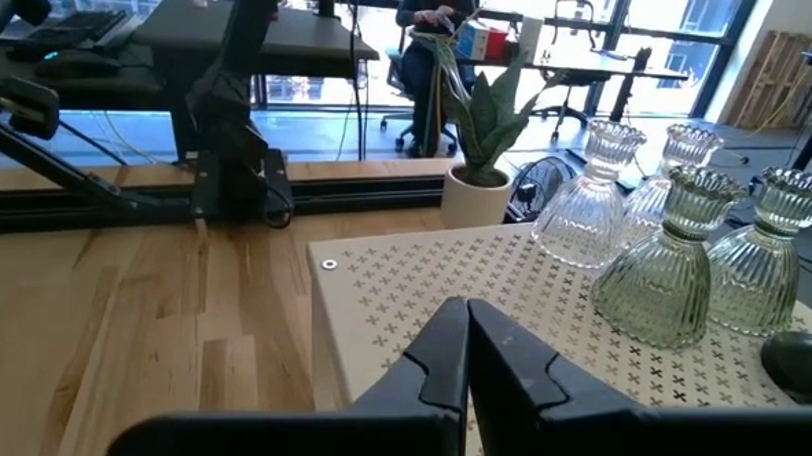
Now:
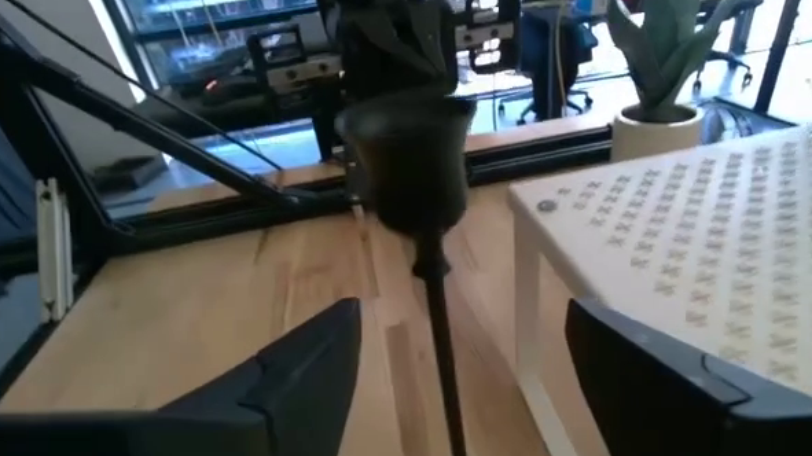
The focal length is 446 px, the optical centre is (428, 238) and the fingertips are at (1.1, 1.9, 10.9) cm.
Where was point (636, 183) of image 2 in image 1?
[401, 254]
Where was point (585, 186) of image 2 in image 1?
[365, 251]
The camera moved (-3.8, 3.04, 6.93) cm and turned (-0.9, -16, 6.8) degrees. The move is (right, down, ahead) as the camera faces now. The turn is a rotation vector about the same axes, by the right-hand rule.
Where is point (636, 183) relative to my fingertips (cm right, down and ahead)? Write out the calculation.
Same point in image 1: (401, 254)
Lens distortion: small
Corrected for the turn = (401, 254) rotated by (0.9, 16, -6.8) degrees = (529, 243)
Shift in x = 529 - 636 = -107 px
Pixels from centre = 529 - 428 = 101 px
Depth = (focal length * move right - pixels from centre * move ahead) / shift = (446 * (-3.8) - 101 * 6.93) / (-107) = (-1694.8 - 699.93) / (-107) = -2394.73 / (-107) = 22.4 cm
Right of the camera = (x - centre x) * depth / focal length = (636 - 428) * 22.4 / 446 = 10.4 cm
Down from the camera = (y - centre y) * depth / focal length = (183 - 238) * 22.4 / 446 = -2.8 cm
From the fingertips = (right, down, depth) - fingertips = (10.4, -2.8, 22.4) - (1.1, 1.9, 10.9) = (9.3, -4.7, 11.5) cm
Between the fingers? no
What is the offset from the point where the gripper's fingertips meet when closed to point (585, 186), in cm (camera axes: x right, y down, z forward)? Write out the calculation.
Same point in image 1: (365, 251)
Lens distortion: small
Corrected for the turn = (365, 251) rotated by (0.9, 16, -6.8) degrees = (492, 244)
Shift in x = 492 - 585 = -93 px
Pixels from centre = 492 - 428 = 64 px
Depth = (focal length * move right - pixels from centre * move ahead) / shift = (446 * (-3.8) - 64 * 6.93) / (-93) = (-1694.8 - 443.52) / (-93) = -2138.32 / (-93) = 23.0 cm
Right of the camera = (x - centre x) * depth / focal length = (585 - 428) * 23.0 / 446 = 8.1 cm
Down from the camera = (y - centre y) * depth / focal length = (186 - 238) * 23.0 / 446 = -2.7 cm
From the fingertips = (right, down, depth) - fingertips = (8.1, -2.7, 23.0) - (1.1, 1.9, 10.9) = (7.0, -4.6, 12.1) cm
Between the fingers? no
